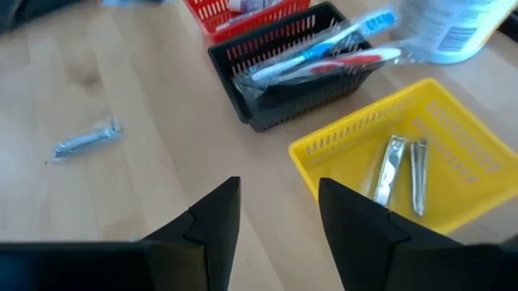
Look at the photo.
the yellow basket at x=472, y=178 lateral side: Right
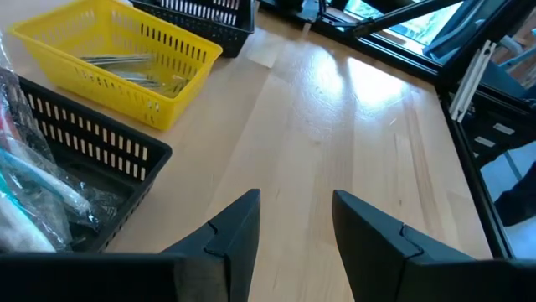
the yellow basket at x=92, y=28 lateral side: Left
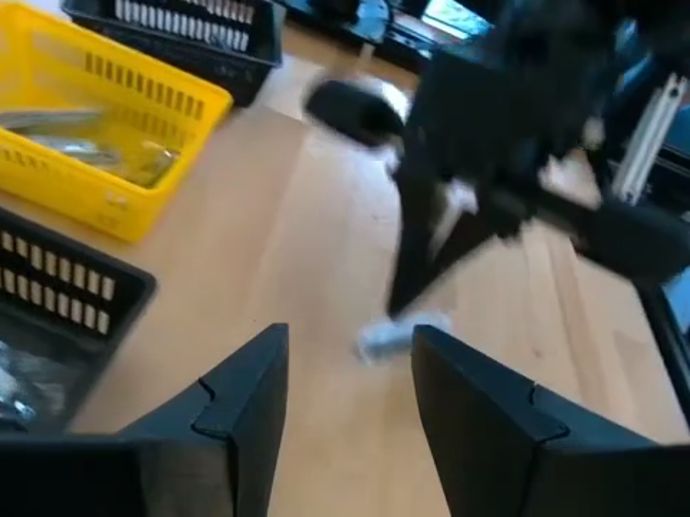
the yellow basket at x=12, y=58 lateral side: Left
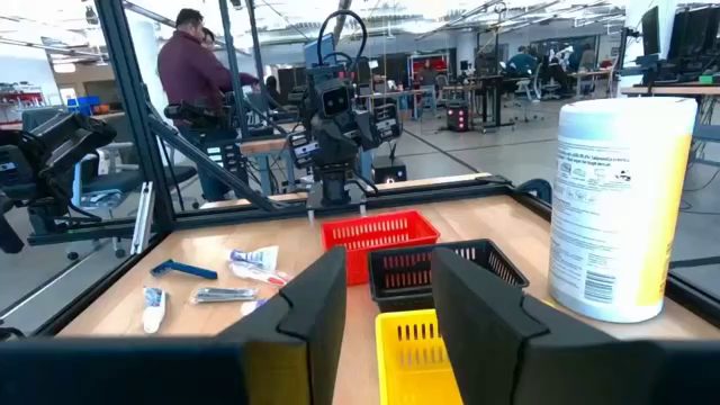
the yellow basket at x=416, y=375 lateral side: Right
